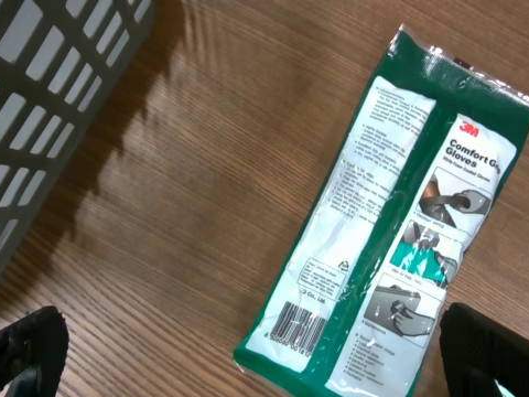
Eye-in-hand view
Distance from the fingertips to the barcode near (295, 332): 0.187m.
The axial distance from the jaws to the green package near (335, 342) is 0.124m.
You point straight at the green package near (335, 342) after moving 0.061m to the right and 0.144m down.
